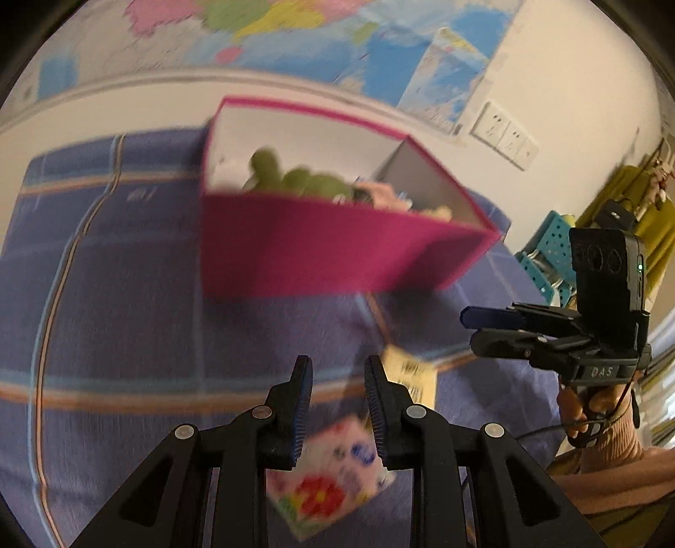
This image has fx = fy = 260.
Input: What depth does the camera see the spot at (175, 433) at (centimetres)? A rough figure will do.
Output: approx. 6 cm
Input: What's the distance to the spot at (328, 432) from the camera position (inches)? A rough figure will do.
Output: approx. 6 in
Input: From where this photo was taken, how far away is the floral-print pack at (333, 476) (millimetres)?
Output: approx. 123 mm
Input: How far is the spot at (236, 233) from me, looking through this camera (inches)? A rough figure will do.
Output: approx. 6 in
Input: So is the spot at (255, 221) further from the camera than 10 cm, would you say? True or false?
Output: true
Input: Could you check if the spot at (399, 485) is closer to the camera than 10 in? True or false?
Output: true
